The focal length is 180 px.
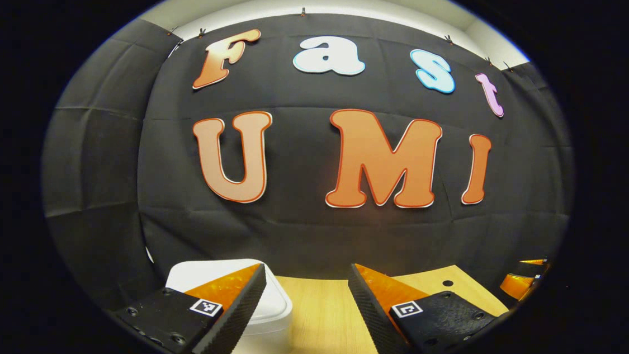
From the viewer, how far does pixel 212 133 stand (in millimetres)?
550

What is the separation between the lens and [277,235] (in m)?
0.607

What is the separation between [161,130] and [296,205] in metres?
0.690

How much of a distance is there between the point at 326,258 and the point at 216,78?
943 millimetres

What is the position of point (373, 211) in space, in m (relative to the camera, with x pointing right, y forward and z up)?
(0.196, 0.557, -0.126)

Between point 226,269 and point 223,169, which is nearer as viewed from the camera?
point 226,269

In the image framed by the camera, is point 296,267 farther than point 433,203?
Yes

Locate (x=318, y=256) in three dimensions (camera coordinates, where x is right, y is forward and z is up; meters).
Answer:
(0.019, 0.615, -0.340)

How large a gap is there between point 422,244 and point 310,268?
47.2cm

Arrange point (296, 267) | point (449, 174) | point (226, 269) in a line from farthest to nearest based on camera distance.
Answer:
point (296, 267)
point (449, 174)
point (226, 269)

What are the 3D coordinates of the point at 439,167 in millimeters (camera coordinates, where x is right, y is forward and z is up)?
(439, 520, 41)

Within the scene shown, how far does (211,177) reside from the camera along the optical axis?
1.899 ft

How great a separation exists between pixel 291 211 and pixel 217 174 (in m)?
0.305

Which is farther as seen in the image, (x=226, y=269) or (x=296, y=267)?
(x=296, y=267)

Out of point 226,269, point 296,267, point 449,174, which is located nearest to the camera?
point 226,269

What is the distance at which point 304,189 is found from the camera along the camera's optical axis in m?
0.559

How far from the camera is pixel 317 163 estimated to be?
54.1cm

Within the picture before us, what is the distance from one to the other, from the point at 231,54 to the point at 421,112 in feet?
2.684

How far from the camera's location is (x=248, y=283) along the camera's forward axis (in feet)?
0.339

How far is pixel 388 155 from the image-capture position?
514 millimetres

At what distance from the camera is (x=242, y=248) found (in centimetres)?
64.9

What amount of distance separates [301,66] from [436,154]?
594 mm

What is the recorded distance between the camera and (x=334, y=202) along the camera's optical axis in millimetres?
556
